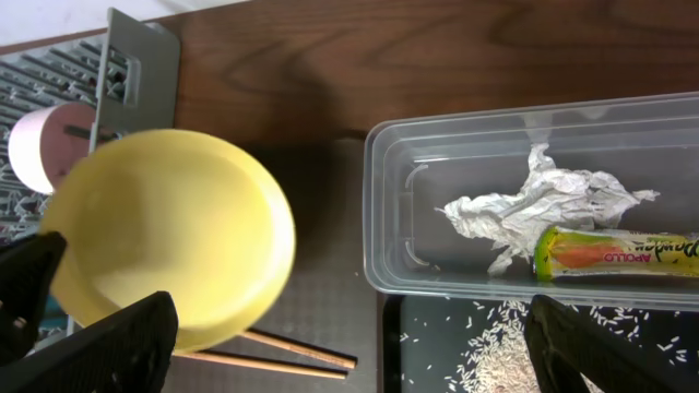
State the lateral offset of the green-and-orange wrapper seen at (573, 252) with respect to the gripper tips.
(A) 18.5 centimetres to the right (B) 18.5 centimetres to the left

A

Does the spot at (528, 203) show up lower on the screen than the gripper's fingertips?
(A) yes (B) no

B

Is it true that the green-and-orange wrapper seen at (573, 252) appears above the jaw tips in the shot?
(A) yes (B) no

A

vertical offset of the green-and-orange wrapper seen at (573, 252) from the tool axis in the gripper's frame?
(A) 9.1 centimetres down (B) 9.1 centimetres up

A

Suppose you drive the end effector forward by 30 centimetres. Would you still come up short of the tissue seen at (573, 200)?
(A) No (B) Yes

A

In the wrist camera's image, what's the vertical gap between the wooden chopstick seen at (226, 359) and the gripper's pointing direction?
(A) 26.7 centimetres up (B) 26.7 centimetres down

B

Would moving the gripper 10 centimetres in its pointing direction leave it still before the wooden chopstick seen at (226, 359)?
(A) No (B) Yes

B

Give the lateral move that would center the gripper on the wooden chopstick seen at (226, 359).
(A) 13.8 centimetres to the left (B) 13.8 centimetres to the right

A

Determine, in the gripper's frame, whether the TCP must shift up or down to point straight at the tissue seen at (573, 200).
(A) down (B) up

A

